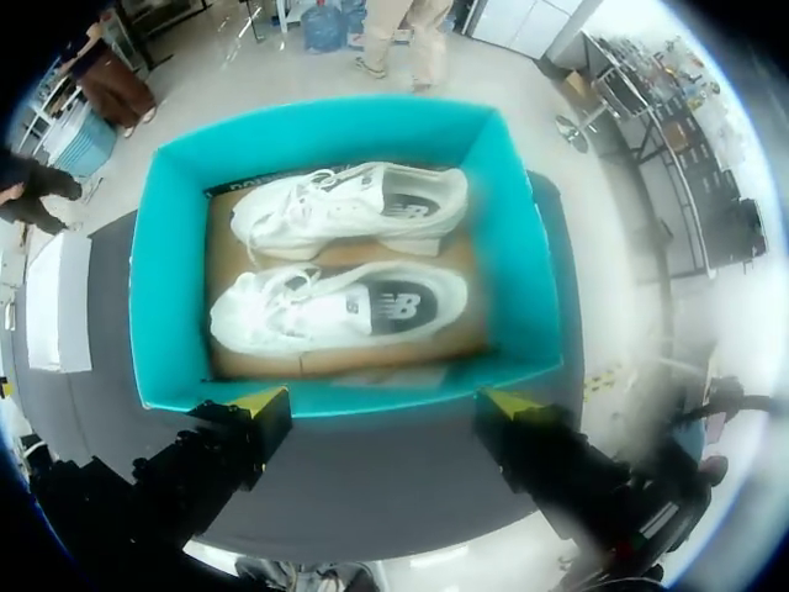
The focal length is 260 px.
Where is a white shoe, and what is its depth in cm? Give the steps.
Location: (297, 308)
Endpoints: (337, 274), (340, 347)
Apparent span = sqrt((340 - 337)**2 + (347 - 274)**2) = 73 px
Real span ~ 6.9 cm
Distance = focal length * real span / apparent span = 260 * 6.9 / 73 = 24.6 cm
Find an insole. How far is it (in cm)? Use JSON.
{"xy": [403, 305], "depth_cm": 29.1}
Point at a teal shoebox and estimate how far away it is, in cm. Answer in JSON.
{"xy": [434, 132], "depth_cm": 26.4}
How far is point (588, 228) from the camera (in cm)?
129.4
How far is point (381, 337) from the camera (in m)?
0.250
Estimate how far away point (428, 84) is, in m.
1.232
